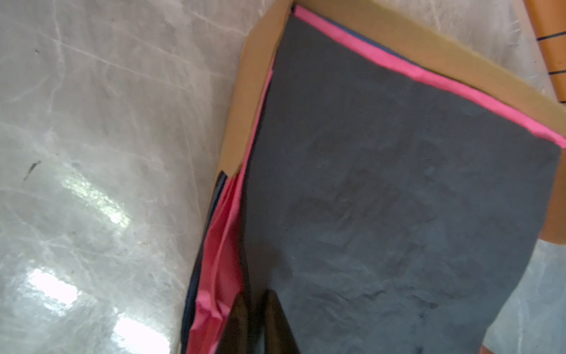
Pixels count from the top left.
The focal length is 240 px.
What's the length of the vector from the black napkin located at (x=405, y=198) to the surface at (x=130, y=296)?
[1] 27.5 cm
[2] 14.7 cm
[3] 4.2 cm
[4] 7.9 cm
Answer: [2]
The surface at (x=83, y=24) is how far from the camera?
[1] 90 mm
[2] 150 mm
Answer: [1]
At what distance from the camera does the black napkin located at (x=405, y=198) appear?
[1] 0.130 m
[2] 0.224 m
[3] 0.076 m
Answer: [1]
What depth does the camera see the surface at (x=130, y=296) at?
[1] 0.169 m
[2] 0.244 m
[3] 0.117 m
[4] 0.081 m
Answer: [3]
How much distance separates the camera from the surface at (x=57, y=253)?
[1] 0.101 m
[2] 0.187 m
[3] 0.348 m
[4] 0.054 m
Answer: [1]
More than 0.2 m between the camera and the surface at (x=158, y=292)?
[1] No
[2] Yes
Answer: [1]
